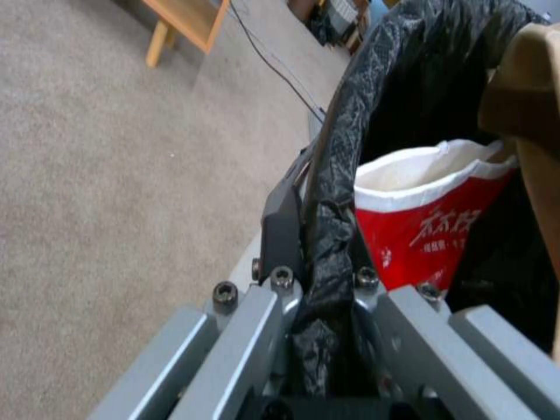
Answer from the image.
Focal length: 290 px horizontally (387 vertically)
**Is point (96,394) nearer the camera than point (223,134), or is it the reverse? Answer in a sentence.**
Point (96,394) is closest.

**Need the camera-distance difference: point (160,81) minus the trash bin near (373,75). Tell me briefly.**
30.9 inches behind.

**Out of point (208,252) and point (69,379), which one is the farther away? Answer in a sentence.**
That would be point (208,252).

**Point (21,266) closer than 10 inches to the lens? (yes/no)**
No.

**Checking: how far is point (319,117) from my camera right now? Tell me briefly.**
Maybe 64.0 inches.

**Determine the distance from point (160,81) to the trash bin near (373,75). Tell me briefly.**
Roughly 36.9 inches.

